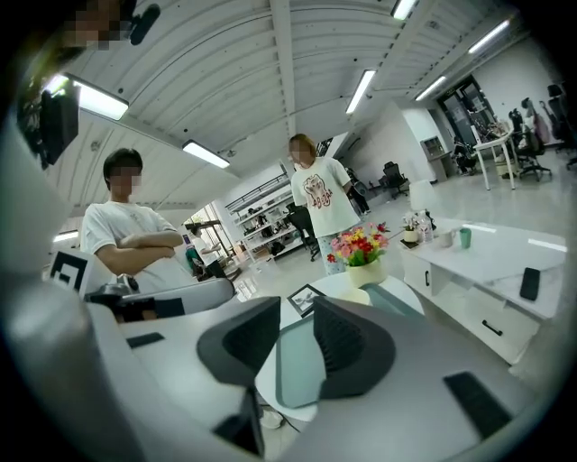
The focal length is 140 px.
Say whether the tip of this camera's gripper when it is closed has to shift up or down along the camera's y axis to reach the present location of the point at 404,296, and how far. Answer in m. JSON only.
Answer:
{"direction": "down", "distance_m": 0.119}

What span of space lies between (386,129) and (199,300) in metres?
5.431

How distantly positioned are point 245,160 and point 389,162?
4372 millimetres

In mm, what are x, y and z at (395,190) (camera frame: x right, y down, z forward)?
(3418, -1277, 3781)

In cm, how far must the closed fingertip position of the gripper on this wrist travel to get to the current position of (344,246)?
29.2

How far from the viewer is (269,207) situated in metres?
3.591

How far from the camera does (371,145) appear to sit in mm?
4106

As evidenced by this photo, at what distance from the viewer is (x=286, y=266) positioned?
9.690 feet

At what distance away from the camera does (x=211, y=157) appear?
198.0cm

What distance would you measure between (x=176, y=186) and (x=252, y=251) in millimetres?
2590

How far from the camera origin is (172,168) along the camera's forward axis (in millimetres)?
1991

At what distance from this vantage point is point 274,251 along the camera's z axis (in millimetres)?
3785

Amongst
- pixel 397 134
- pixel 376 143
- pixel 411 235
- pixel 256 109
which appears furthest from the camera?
pixel 376 143

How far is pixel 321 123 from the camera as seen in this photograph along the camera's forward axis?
301.7cm

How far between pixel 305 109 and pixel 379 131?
3029 mm

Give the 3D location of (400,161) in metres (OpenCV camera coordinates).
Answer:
(3.439, -2.134, 3.362)

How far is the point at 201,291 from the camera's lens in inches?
3.64

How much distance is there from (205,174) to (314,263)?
10.491 feet

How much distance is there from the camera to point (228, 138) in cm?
223.8

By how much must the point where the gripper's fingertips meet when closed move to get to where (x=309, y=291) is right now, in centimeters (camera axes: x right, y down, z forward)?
(7.8, 19.6, 40.5)

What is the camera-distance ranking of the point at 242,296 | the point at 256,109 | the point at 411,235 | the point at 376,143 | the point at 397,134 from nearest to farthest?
the point at 411,235, the point at 256,109, the point at 242,296, the point at 397,134, the point at 376,143

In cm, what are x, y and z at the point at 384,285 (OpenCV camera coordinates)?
(27.9, 16.9, 34.7)

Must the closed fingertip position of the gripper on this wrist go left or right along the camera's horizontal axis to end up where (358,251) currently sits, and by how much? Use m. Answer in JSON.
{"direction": "right", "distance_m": 0.199}

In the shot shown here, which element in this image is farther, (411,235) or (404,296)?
(411,235)

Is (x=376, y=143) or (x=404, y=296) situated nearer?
(x=404, y=296)

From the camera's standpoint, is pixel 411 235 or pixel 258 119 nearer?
pixel 411 235

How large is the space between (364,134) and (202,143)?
5.235 metres
